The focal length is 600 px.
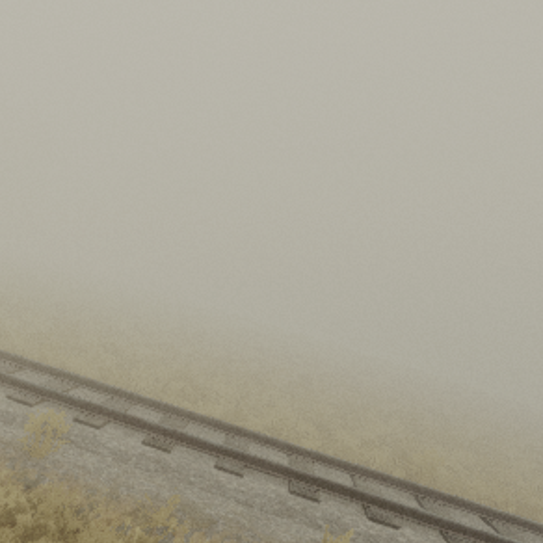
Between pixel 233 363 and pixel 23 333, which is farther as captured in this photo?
pixel 233 363

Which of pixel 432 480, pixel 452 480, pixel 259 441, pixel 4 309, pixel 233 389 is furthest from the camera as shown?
pixel 4 309

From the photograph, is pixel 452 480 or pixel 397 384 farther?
pixel 397 384

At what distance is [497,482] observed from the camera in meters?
14.0

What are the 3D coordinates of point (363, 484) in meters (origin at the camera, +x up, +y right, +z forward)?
(-3.39, 1.38, 9.99)

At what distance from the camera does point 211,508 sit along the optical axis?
7.37 meters

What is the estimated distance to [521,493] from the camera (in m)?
15.3

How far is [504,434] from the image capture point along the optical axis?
2712cm

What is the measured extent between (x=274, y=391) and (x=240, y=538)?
1117 centimetres

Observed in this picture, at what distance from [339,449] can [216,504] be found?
6.14 metres

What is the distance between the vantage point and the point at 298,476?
29.2ft

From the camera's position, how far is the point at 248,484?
27.1 ft

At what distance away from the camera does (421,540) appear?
8.31 meters

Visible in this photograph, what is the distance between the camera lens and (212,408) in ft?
44.1

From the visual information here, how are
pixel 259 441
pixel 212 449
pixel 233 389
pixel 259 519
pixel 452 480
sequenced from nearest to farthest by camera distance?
pixel 259 519
pixel 212 449
pixel 259 441
pixel 452 480
pixel 233 389

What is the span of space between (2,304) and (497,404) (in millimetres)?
32960

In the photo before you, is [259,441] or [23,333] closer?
[259,441]

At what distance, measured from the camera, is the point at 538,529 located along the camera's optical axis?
409 inches

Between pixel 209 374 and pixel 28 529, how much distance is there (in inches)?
483
